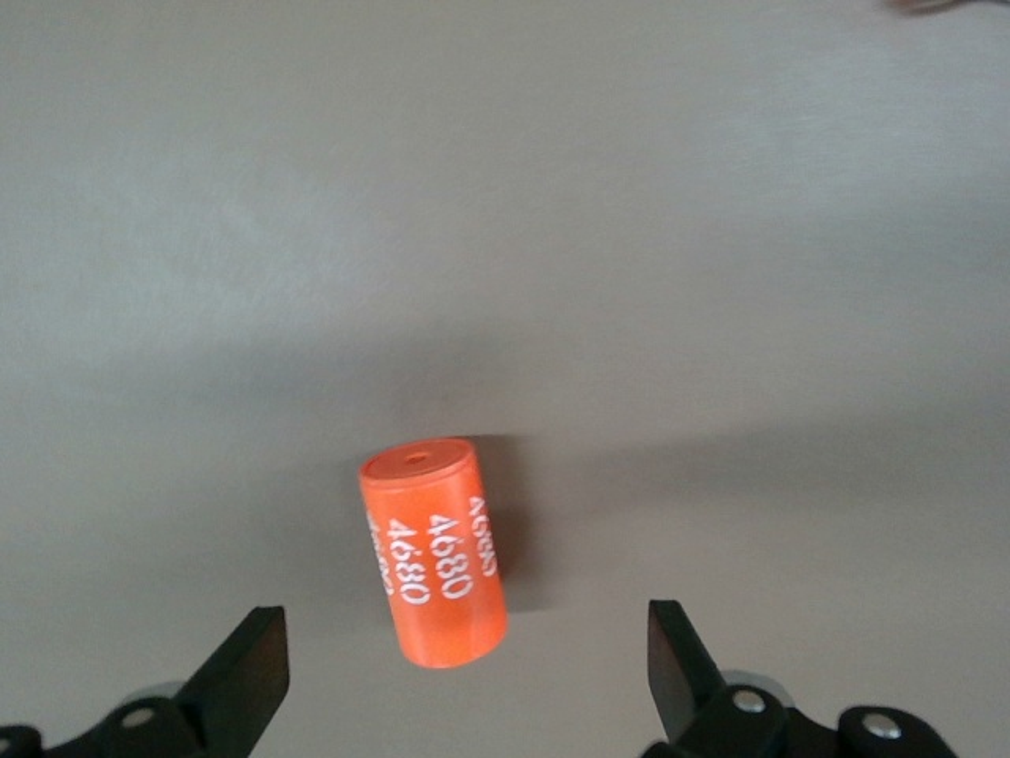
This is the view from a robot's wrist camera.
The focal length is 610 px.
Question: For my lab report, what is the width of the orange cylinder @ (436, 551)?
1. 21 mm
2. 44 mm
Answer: 2

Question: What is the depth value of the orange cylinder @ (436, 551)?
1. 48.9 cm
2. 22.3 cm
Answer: 2

